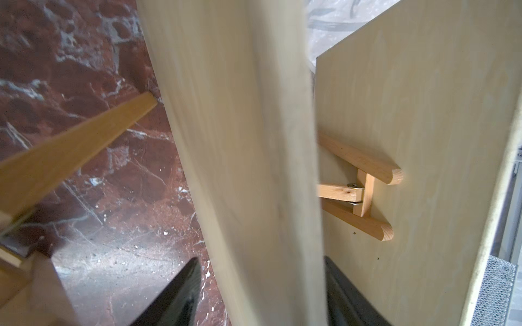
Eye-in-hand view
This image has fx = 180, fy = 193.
Distance of the board seen at 419,82 from the gripper fingertips? A rough figure will do. Reply in plain English.
Answer:
Distance from the fingertips to the board seen at 419,82: 23 centimetres.
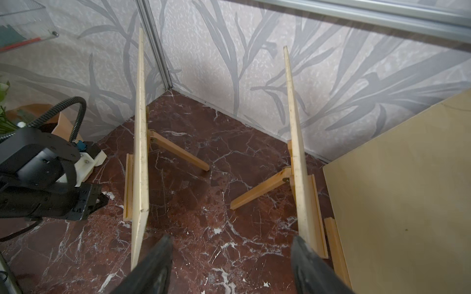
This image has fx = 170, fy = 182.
Distance of the thin plywood board seen at 399,183 from the gripper fingertips? A rough figure will do. Reply in plain English.
Answer:
Distance from the fingertips to the thin plywood board seen at 399,183: 39 centimetres.
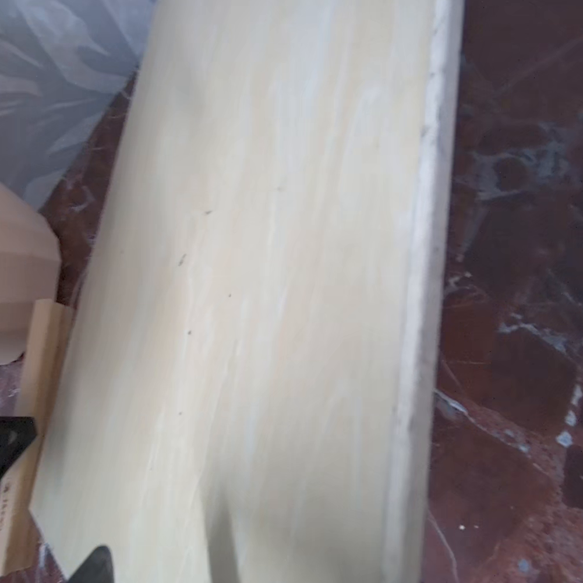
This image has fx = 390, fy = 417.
Distance of the board seen at 236,454 from the gripper fingertips? A rough figure will do. Reply in plain English.
Answer:
Distance from the fingertips to the board seen at 236,454: 3 centimetres.
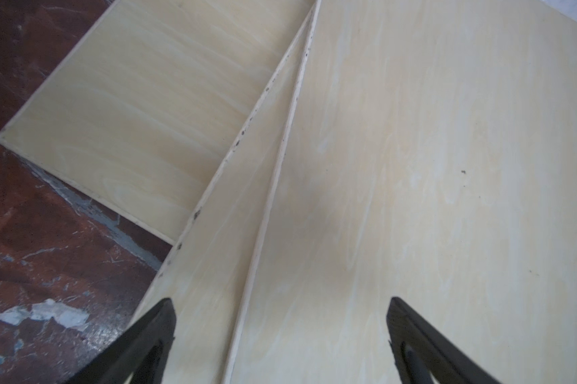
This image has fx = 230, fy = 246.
Distance of the board seen at 440,201 from the gripper fingertips? A rough figure will do. Reply in plain English.
Answer:
Distance from the fingertips to the board seen at 440,201: 13 centimetres.
